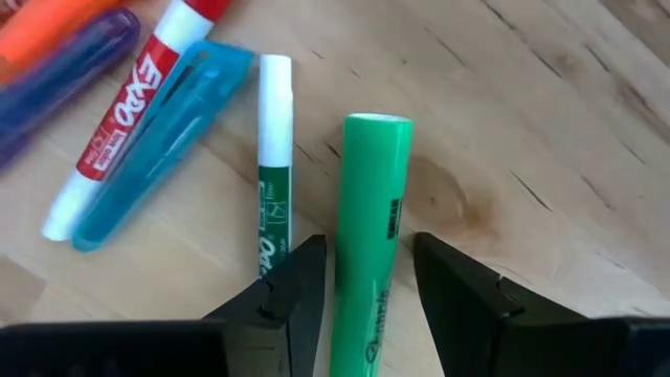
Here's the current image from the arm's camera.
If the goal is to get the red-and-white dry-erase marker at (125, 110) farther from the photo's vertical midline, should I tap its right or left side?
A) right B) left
A)
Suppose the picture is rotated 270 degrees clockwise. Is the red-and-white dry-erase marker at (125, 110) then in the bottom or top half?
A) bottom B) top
A)
